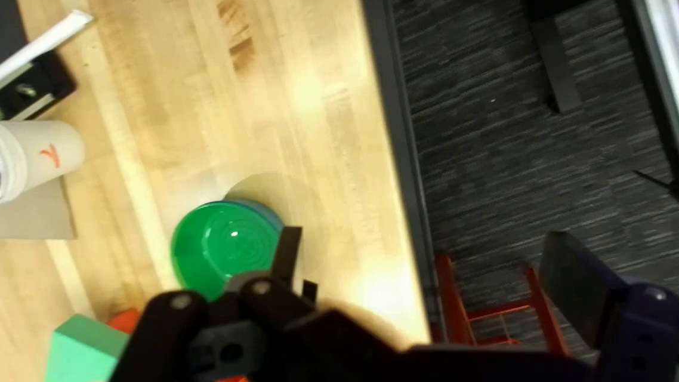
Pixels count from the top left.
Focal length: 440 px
farther from lens, the dark floor at (x=498, y=183) or the wooden table at (x=319, y=131):
The dark floor.
d(the dark floor at (x=498, y=183), the green bowl at (x=218, y=249)):
1.079 meters.
Distance (the surface at (x=0, y=288), the surface at (x=637, y=277)):
1.591 meters.
the green bowl at (x=218, y=249) or the surface at (x=506, y=286) farther away:
The surface at (x=506, y=286).
distance camera to the surface at (x=565, y=245):
0.143 meters.
